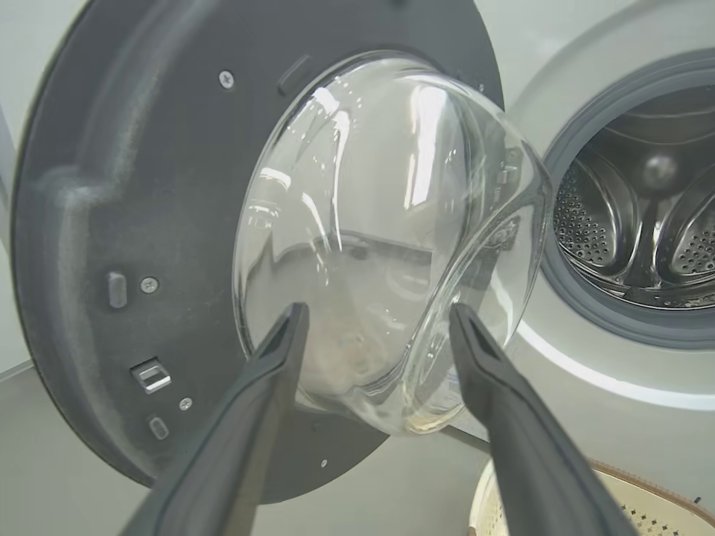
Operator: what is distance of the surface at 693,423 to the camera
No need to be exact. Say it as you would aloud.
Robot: forty-four centimetres
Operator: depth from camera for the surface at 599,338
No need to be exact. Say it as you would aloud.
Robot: forty-nine centimetres
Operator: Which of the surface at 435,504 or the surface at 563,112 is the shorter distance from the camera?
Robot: the surface at 563,112
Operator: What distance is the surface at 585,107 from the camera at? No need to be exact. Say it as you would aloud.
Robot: thirty-nine centimetres
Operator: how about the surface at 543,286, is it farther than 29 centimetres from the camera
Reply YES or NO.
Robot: YES
